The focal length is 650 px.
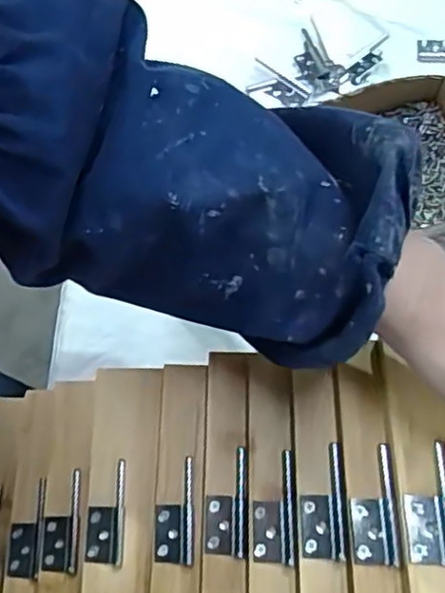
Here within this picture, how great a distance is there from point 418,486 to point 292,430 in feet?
0.244

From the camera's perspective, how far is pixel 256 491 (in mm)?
378

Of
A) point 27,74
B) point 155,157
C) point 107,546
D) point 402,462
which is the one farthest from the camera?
point 107,546

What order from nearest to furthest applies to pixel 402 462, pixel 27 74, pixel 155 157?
pixel 27 74, pixel 155 157, pixel 402 462

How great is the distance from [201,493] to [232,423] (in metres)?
0.043

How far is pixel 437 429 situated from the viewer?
0.352 m

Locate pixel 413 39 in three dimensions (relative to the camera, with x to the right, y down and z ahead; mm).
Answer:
(172, -232, 567)

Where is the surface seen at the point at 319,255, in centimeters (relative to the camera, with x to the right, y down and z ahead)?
(4.3, -1.9, 29.3)

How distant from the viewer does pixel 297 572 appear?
35.9 cm

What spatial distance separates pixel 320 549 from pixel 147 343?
19.8 cm

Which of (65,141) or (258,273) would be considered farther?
(258,273)

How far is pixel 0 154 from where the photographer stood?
26.3cm

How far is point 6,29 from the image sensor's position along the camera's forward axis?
0.854 ft

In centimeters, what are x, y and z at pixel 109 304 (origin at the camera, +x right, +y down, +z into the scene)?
(-8.7, 0.5, 50.6)

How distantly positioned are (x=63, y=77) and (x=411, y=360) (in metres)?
0.194

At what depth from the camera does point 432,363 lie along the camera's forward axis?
288 millimetres

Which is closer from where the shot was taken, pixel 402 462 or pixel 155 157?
pixel 155 157

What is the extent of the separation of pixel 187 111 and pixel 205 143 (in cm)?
1.7

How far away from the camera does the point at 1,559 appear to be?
44.5 centimetres

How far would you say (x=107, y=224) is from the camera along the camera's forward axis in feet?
0.964

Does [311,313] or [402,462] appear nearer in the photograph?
[311,313]

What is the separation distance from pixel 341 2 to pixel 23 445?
463 millimetres

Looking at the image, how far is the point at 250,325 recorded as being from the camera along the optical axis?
12.91 inches
